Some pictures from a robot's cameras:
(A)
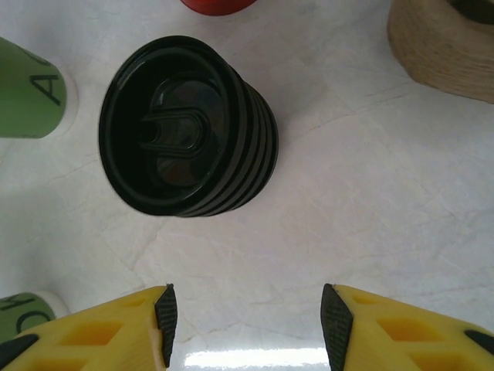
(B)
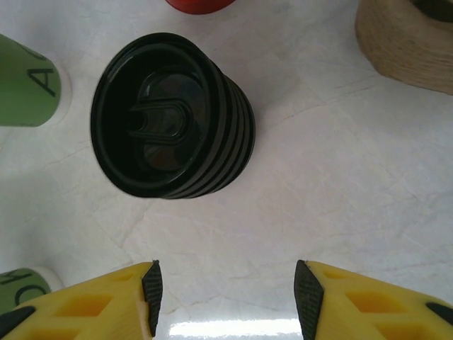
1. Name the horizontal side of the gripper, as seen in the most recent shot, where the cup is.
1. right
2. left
2
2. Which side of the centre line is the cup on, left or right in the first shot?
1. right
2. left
2
